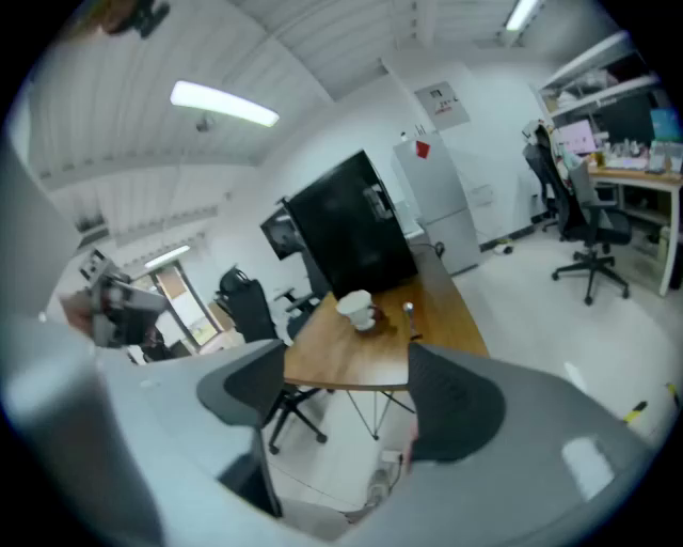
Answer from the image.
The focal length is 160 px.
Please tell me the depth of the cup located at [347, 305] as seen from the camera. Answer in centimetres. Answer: Around 50.5 centimetres
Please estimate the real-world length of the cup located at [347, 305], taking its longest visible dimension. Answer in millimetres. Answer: Around 131 millimetres
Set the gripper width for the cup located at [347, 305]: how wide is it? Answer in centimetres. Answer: Around 8.7 centimetres
